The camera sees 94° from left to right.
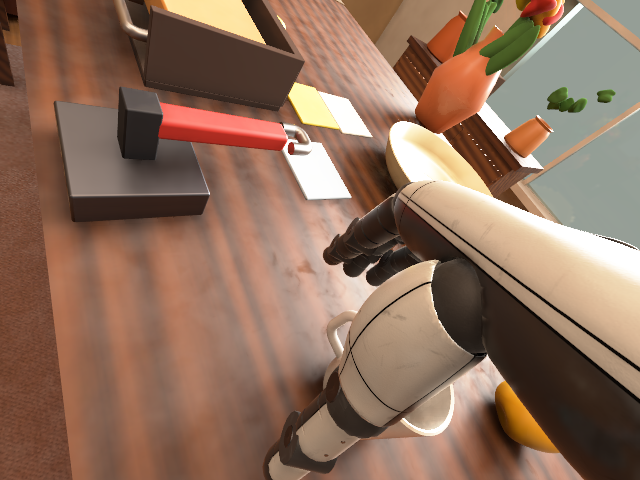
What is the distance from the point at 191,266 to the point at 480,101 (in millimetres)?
874

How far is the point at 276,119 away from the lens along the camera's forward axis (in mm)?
539

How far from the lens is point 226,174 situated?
0.407 meters

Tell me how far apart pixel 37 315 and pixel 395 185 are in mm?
977

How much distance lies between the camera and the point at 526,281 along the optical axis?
7.8 cm

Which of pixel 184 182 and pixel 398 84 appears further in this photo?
pixel 398 84

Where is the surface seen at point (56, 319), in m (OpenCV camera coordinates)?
(-0.207, 0.062, 0.235)

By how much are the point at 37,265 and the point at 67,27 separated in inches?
29.31

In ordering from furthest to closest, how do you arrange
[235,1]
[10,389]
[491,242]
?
[10,389]
[235,1]
[491,242]

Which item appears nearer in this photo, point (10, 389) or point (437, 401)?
point (437, 401)

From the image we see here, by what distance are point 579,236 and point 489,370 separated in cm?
48.0

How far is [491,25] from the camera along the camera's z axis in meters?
2.621

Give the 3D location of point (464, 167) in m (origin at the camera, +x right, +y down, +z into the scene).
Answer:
(0.364, -0.183, 0.754)

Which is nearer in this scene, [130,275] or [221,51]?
[130,275]

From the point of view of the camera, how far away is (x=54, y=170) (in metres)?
0.294

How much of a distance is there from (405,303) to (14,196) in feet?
4.185

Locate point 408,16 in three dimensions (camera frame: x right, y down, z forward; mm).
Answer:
(945, -2388, 3194)

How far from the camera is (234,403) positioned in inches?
10.48

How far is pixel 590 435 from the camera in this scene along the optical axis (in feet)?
0.203

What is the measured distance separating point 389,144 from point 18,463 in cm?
104.2

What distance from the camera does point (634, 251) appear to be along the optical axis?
3.01 inches

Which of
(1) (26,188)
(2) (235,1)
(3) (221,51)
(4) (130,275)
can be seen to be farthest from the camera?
(1) (26,188)

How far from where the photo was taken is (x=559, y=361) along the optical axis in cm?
6.6
